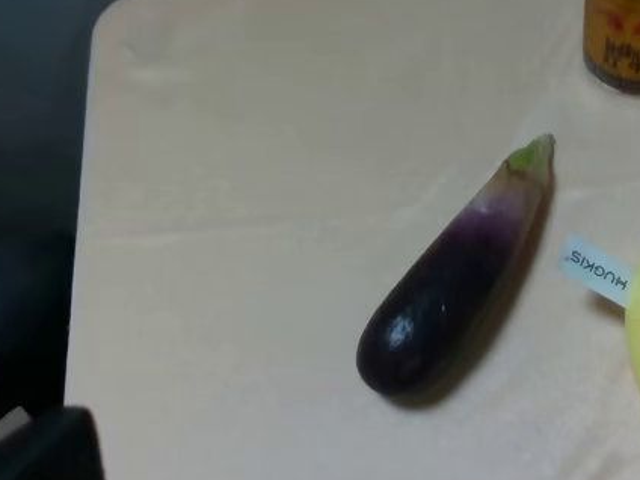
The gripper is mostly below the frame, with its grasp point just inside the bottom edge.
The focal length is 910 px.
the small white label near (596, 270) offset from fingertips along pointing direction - 27 cm
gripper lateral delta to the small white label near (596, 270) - right 7 cm
